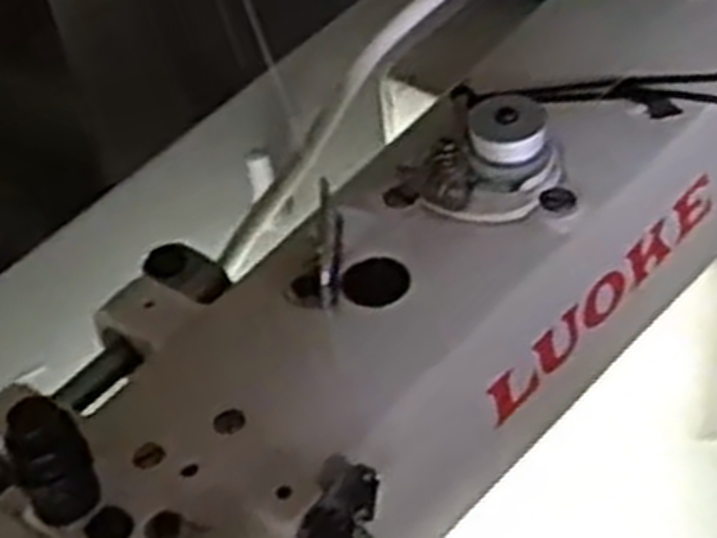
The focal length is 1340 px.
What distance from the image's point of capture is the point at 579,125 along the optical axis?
17.60 inches

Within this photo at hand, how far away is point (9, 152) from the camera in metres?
1.977

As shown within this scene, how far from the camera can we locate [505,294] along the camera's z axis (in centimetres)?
41.7

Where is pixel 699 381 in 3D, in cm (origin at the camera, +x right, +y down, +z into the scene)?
(15.6, 5.2, 60.7)

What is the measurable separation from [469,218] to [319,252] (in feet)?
0.170

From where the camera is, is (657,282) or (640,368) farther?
(640,368)

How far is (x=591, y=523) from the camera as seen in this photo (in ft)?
2.112

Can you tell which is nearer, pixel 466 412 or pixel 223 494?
pixel 223 494

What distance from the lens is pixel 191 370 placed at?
390 mm

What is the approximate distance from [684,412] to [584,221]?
0.737ft

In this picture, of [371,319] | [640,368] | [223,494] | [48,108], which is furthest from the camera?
[48,108]

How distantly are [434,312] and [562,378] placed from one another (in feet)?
0.179

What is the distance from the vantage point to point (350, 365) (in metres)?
0.386

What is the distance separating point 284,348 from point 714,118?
19.1 cm

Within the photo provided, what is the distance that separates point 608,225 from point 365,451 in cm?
11.8

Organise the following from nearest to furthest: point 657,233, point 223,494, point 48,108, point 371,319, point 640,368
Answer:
point 223,494
point 371,319
point 657,233
point 640,368
point 48,108

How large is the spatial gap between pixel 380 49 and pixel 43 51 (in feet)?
4.385

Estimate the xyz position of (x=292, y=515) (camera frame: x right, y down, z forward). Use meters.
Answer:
(-0.017, 0.064, 0.355)

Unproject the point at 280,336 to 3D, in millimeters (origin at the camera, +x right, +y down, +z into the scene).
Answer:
(-22, 20, 392)

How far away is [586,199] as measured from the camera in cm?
43.1

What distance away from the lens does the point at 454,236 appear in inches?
16.50

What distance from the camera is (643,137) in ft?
1.491

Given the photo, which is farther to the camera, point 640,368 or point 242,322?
point 640,368
